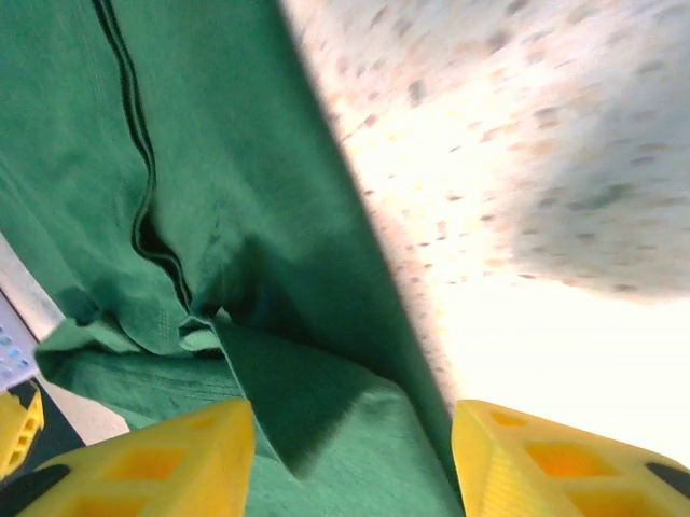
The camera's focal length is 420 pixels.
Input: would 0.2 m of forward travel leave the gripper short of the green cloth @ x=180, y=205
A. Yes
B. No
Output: B. No
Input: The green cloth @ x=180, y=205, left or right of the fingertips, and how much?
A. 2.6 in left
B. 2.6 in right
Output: A. 2.6 in left
